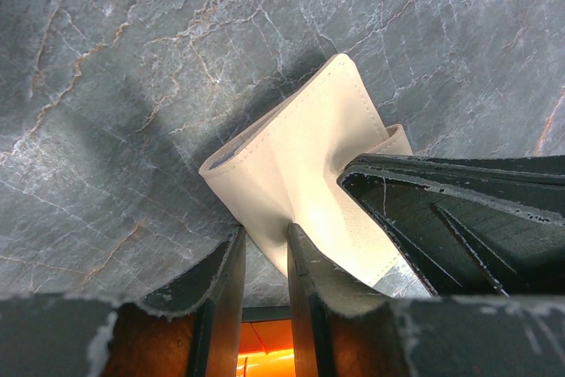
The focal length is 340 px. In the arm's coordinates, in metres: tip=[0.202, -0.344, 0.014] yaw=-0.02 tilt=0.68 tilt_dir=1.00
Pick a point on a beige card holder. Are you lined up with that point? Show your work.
Beige card holder: pixel (271, 173)
Where the gripper would land if lowered straight down: (264, 232)
Gap right in the picture ≈ -0.002 m
Gap up in the picture ≈ 0.029 m
Picture right, in the arm's axes = (cos(yaw), sin(yaw)) = (cos(-0.02), sin(-0.02)) = (1.000, -0.020)
Picture up, in the arm's axes = (-sin(yaw), cos(yaw)) = (0.020, 1.000)
Move = gap right × picture right + gap up × picture up = -0.002 × (1.000, -0.020) + 0.029 × (0.020, 1.000) = (-0.001, 0.029) m
Target = tip + move = (0.202, -0.344) + (-0.001, 0.029) = (0.201, -0.315) m
Length of the move = √((-0.001)² + 0.029²) = 0.029 m
Lined up (within 0.02 m)? 0.029 ≥ 0.02, so no
